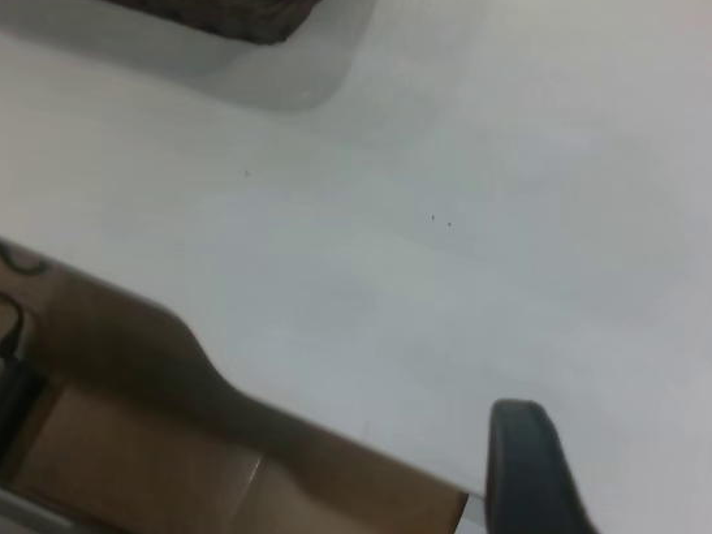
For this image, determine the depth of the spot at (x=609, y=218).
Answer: about 17.3 inches
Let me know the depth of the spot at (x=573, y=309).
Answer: about 16.7 inches
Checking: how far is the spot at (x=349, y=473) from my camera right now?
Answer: about 51.3 inches
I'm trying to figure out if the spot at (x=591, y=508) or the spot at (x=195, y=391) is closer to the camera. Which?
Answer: the spot at (x=591, y=508)
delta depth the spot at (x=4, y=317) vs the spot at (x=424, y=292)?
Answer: about 37.2 inches
